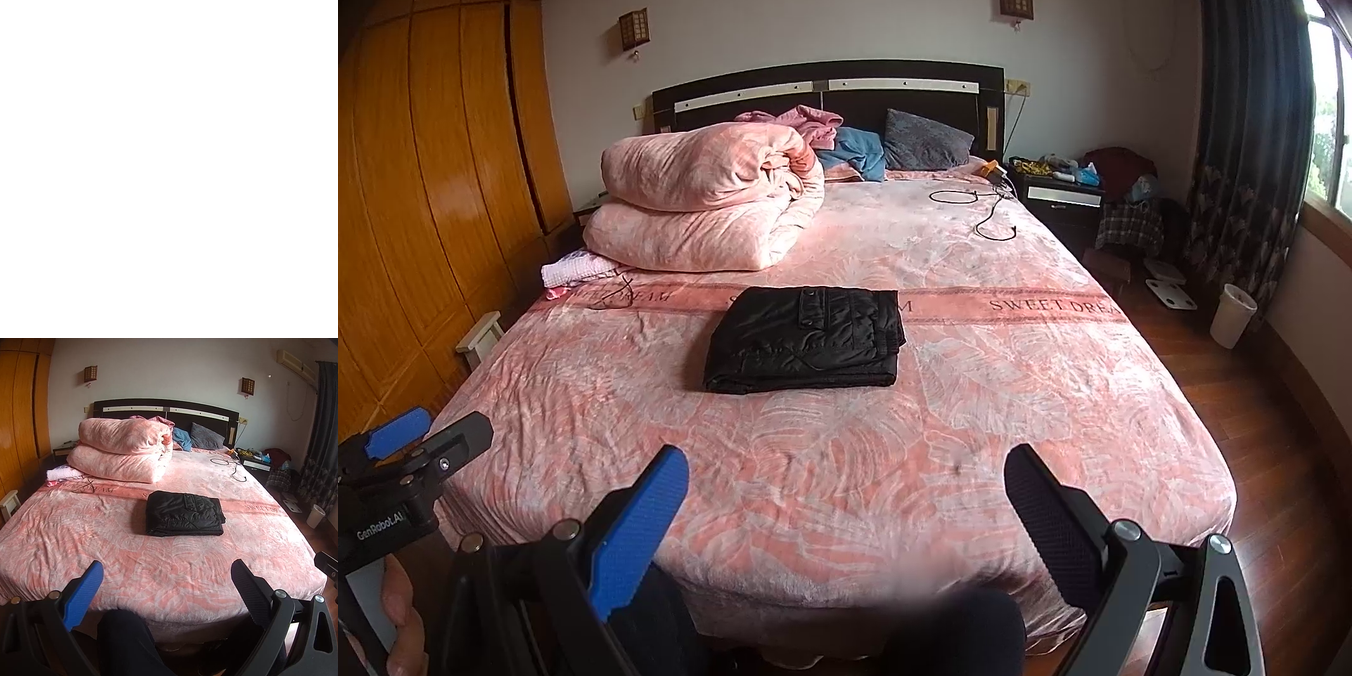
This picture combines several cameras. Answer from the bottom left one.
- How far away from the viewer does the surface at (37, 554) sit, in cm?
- Close to 44.6 centimetres.
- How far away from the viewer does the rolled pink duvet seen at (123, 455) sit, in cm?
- Close to 92.4 centimetres.
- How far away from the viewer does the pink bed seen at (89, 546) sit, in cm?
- Close to 52.8 centimetres.
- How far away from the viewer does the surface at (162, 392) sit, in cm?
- Close to 170.4 centimetres.
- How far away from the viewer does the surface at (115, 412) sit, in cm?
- Close to 177.6 centimetres.
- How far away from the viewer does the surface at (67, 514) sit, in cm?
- Close to 65.3 centimetres.
